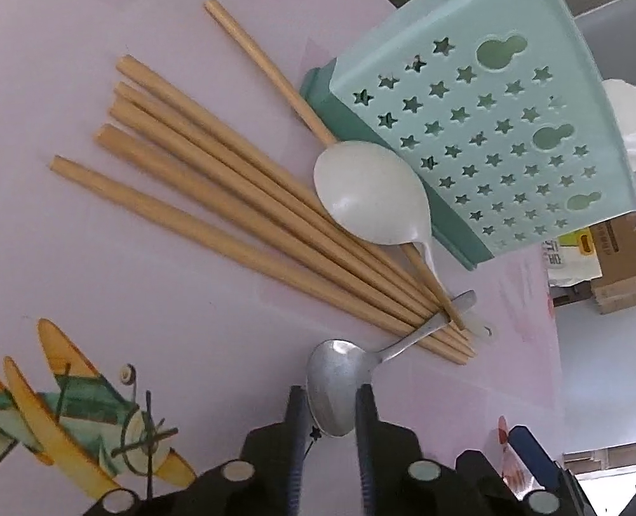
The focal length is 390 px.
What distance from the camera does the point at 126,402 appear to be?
0.095 m

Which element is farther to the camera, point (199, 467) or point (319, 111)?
point (319, 111)

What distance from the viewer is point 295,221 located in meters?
0.161

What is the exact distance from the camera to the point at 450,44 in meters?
0.150

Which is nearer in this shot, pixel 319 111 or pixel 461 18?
pixel 461 18

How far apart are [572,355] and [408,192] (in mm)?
1619

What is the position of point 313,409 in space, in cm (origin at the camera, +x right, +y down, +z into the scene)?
(-0.2, 5.6, 13.9)

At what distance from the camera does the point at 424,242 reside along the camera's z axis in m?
0.200

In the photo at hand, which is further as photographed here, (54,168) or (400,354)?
(400,354)

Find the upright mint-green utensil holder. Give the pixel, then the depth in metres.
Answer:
(482, 108), 0.172 metres

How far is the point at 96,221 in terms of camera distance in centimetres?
10.7

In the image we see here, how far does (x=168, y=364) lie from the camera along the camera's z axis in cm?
10.8

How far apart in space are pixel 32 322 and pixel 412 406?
169 mm

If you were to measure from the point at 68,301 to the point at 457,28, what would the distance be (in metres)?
0.176

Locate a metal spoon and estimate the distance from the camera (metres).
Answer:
(336,384), 0.147 metres

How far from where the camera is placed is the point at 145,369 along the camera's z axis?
0.103 m

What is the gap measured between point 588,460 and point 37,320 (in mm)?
2076

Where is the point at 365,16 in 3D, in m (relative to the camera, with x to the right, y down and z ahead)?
(0.044, -0.241, 0.333)

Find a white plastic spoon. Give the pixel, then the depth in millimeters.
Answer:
[371, 192], 175 millimeters

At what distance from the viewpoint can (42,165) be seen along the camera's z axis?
9.8 cm
